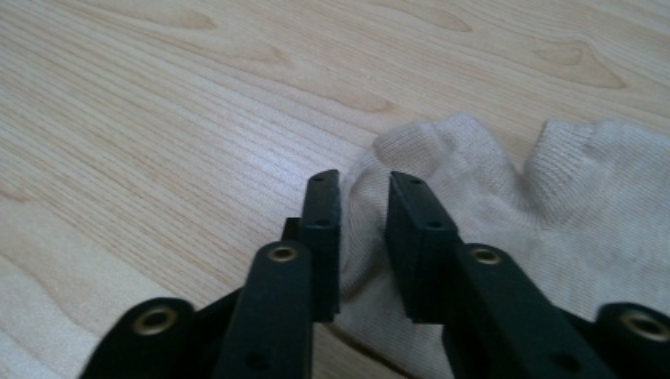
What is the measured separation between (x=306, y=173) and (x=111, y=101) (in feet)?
0.259

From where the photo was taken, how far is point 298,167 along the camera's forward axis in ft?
0.396

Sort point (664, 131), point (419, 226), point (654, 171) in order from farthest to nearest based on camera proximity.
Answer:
point (664, 131)
point (654, 171)
point (419, 226)

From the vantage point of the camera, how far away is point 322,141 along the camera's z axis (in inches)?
4.94

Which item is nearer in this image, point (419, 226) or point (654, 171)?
point (419, 226)

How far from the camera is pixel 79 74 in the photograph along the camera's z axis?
133mm

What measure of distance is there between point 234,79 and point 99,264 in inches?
3.13

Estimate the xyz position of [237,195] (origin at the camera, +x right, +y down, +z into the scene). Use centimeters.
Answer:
(-3.2, 0.2, 11.5)

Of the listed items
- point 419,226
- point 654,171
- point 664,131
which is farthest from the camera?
point 664,131

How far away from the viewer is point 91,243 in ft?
0.349

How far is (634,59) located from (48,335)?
9.39 inches

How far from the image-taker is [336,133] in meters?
0.127

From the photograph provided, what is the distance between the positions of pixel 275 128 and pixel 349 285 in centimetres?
6.6

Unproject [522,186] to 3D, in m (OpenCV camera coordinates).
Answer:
(0.059, -0.001, 0.109)

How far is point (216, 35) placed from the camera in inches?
5.70

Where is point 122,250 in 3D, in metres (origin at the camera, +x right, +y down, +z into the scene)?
(-0.065, 0.019, 0.106)

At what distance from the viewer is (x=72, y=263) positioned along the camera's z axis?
104 mm

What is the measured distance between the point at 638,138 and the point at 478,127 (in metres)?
0.043

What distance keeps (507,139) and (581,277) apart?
0.058 meters

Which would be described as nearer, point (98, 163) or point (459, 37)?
point (98, 163)

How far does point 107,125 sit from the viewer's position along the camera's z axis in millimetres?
124

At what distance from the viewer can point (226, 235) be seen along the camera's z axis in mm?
109

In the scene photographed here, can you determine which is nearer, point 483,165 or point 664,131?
point 483,165
